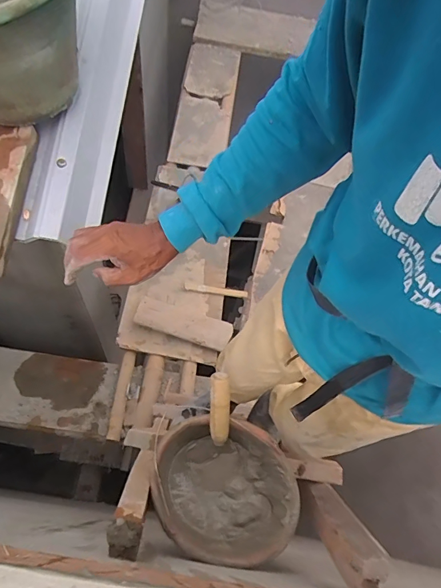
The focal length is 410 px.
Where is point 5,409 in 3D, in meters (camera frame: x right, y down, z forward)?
(-0.929, 0.500, 1.641)

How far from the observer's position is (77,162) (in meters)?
0.618

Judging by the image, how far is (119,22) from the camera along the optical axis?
696 millimetres

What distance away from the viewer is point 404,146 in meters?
0.263

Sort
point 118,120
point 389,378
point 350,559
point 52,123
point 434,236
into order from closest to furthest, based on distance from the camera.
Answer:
point 434,236 < point 389,378 < point 350,559 < point 52,123 < point 118,120

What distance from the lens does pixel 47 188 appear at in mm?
594

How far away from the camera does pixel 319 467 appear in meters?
0.823

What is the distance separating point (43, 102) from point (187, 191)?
258mm

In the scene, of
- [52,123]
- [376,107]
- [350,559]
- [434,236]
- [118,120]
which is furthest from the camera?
[118,120]

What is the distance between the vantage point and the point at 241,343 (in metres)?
0.746

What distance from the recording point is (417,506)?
1.507m

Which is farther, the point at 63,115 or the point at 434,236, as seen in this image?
the point at 63,115

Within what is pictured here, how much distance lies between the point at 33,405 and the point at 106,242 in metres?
1.488

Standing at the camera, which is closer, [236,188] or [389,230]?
[389,230]

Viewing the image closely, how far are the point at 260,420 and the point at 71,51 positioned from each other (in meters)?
0.942

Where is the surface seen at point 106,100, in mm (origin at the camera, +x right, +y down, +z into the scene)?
(-188, -311, 666)

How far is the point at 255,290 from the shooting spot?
6.805 ft

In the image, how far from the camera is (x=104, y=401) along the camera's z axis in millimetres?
1741

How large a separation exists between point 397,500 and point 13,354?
1738mm

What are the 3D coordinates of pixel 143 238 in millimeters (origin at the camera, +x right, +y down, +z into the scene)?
(-95, -64, 485)

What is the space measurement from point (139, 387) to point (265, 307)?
1300 millimetres

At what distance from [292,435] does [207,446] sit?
0.164 metres

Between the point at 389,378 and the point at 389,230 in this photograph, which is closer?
the point at 389,230
